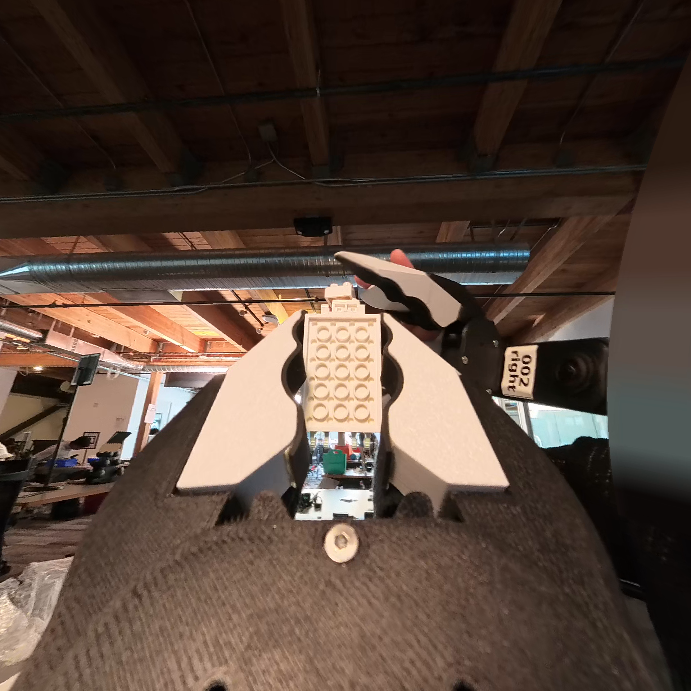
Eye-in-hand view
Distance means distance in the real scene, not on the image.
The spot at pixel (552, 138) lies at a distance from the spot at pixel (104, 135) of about 3.6 m.
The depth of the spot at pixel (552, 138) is 2.3 m.
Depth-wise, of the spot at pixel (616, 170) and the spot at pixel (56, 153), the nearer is the spot at pixel (616, 170).
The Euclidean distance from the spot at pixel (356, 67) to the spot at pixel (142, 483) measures 2.6 m.
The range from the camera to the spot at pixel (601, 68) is 1.5 m.
